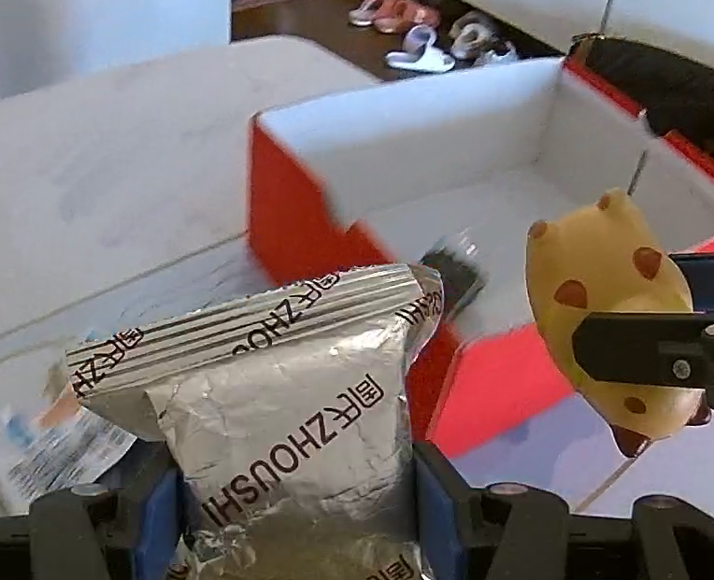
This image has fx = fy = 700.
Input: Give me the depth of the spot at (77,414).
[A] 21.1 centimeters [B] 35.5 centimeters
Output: [B] 35.5 centimeters
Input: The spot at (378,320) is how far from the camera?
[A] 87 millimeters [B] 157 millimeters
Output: [B] 157 millimeters
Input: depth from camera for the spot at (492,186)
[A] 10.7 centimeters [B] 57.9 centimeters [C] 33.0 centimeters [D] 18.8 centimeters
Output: [B] 57.9 centimeters
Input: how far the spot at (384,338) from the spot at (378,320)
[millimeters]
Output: 7 millimeters.
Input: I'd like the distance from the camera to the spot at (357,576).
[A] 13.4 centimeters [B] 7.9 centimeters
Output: [A] 13.4 centimeters
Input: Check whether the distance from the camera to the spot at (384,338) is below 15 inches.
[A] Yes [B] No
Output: [A] Yes
